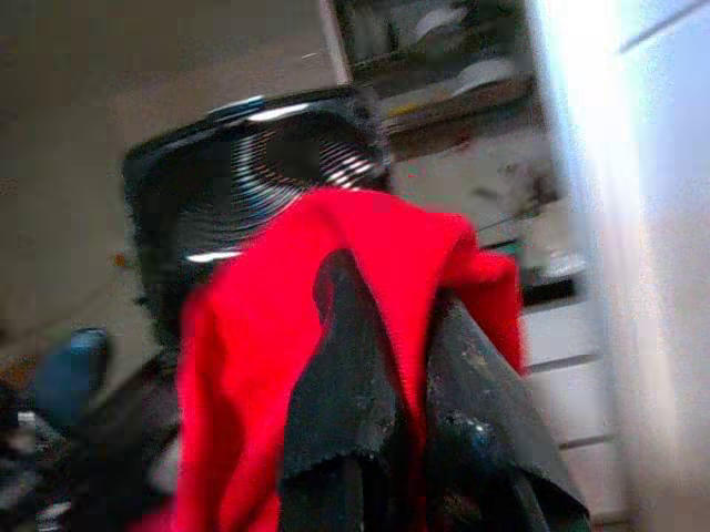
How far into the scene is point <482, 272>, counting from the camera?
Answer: approximately 8 cm
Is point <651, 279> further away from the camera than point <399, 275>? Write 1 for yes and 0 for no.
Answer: 1
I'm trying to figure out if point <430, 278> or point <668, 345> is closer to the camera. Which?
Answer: point <430, 278>
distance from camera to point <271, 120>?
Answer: approximately 70 cm
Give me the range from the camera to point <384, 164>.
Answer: approximately 74 cm
